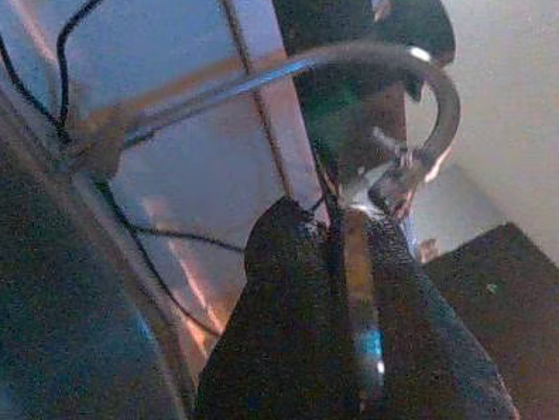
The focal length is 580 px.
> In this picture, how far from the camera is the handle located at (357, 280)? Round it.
7 cm.
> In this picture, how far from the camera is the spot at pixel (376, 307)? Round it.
7 cm.
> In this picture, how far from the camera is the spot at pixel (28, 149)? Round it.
44 cm.
